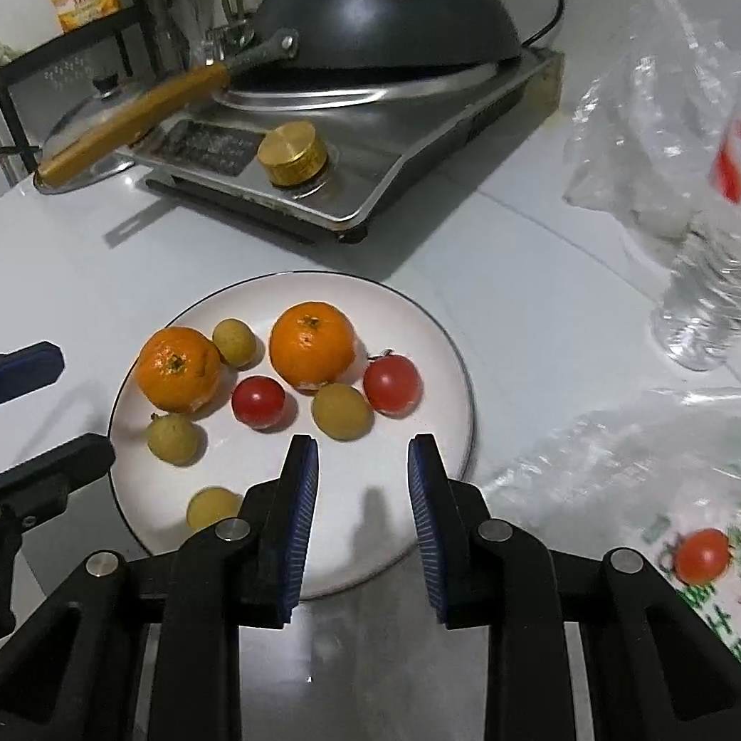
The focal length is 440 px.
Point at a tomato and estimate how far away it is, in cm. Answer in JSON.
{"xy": [259, 398], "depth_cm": 19.8}
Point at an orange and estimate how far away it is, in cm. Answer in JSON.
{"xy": [180, 362], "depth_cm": 19.8}
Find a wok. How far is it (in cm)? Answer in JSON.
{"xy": [369, 18], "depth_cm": 30.4}
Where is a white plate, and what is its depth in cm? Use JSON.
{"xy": [361, 519], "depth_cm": 17.9}
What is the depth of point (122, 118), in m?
0.28
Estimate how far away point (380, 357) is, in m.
0.21
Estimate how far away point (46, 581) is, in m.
0.16
